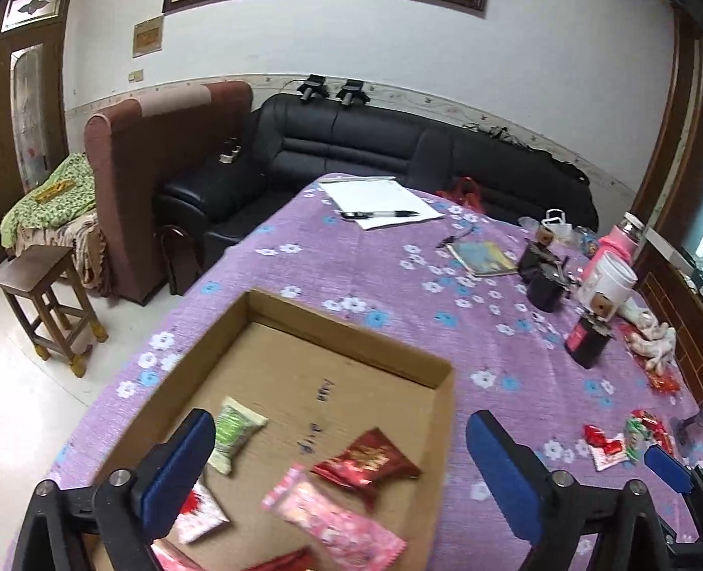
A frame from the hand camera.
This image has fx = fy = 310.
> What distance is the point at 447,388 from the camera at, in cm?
24.2 cm
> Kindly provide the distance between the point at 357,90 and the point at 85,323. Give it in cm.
161.3 cm
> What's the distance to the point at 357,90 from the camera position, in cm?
131.3 cm
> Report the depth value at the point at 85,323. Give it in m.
0.929 m
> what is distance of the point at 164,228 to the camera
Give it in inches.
44.8 in
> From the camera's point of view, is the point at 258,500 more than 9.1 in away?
nope
